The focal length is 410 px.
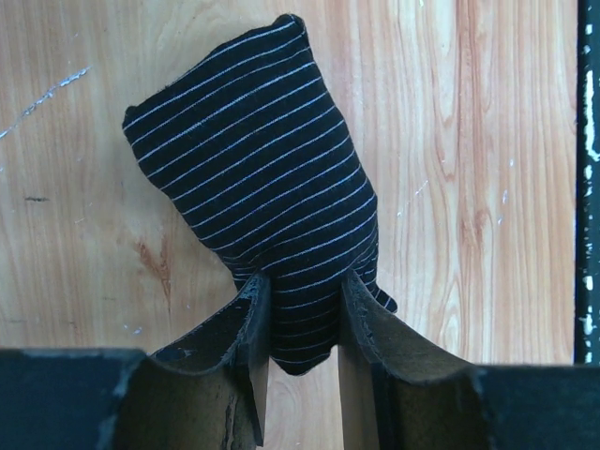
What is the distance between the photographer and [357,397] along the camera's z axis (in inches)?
3.40

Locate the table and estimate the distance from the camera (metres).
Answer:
[27,187], 0.144 metres

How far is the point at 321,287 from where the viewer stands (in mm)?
130

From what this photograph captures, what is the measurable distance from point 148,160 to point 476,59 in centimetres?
15.1

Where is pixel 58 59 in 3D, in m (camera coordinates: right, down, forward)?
(-0.085, -0.058, 0.143)

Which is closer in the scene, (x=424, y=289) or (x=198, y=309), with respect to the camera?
(x=198, y=309)

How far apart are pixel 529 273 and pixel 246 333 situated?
0.169 m

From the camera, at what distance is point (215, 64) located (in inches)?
4.60

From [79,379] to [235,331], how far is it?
0.183 ft

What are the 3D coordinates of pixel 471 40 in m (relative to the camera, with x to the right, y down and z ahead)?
(0.078, -0.084, 0.181)

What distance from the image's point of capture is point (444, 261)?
7.34 inches

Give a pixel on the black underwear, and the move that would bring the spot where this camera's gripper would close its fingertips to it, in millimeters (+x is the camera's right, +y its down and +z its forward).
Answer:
[253,159], offset (-16, -38, -27)

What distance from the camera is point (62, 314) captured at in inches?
5.89

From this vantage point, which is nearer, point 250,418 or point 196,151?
point 250,418

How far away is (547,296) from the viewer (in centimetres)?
20.3

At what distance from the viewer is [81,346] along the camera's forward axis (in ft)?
0.498

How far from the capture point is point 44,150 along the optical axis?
0.474 ft

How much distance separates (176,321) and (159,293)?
0.042 ft

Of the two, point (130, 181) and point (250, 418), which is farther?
point (130, 181)
